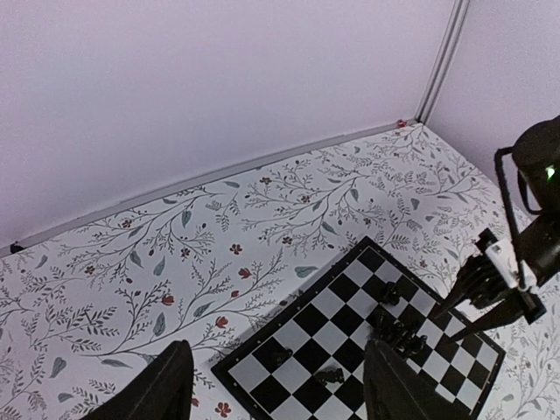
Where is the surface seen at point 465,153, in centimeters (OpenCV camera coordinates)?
(50.8, -14.2, 69.3)

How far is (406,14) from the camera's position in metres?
0.490

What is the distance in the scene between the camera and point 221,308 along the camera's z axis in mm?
348

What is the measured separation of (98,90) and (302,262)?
0.362m

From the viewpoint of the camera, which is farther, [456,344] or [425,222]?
[425,222]

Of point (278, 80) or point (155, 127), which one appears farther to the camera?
point (278, 80)

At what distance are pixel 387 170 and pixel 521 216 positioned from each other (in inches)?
13.85

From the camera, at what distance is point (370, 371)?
0.087 meters

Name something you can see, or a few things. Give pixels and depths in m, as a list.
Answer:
- metal corner post (437, 61): 0.639 m

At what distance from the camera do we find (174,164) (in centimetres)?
47.9

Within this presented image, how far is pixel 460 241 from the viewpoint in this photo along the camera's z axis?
1.491 ft

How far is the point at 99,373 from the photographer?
268 mm

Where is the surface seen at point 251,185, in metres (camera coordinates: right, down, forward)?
(-0.043, -0.035, 0.496)

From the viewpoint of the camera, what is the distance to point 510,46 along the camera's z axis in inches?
18.55

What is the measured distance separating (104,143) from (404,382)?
448 mm

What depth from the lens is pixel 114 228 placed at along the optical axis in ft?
1.331

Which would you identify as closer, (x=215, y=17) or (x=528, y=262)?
(x=528, y=262)

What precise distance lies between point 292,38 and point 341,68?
0.135m
